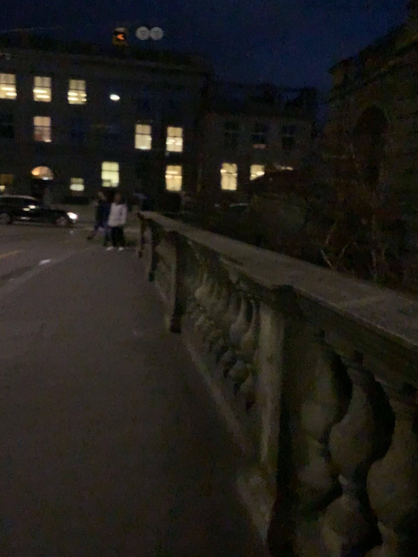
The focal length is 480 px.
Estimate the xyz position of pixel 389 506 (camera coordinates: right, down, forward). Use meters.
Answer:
(0.49, 0.62, 1.31)

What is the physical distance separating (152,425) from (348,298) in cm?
180

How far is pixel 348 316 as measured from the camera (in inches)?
49.7

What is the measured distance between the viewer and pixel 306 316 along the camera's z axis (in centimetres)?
170

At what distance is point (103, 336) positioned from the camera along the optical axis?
4586 mm

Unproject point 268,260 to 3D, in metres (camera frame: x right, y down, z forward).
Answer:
(0.26, -0.08, 2.08)

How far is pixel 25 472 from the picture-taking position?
2.30 meters

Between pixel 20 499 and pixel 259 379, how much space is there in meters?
1.18

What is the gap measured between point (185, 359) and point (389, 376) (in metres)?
2.87

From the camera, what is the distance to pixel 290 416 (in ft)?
6.08

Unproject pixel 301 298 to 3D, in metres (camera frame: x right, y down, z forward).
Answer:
(0.32, 0.07, 1.65)

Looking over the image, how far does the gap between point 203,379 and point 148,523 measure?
5.00 ft

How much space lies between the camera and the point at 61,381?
3.47 meters

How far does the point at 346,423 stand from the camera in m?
1.55

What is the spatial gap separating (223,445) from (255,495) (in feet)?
1.82

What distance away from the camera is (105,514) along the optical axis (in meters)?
2.01

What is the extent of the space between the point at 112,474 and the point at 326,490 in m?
1.05

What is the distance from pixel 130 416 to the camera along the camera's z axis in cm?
292
